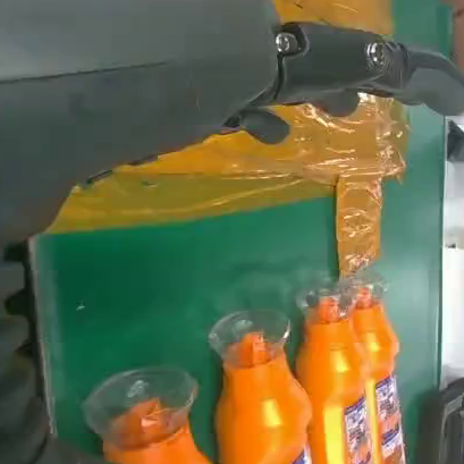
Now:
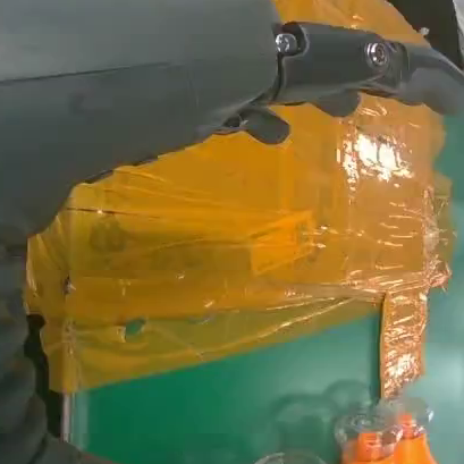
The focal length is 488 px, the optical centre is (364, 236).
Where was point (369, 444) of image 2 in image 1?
[327, 305]
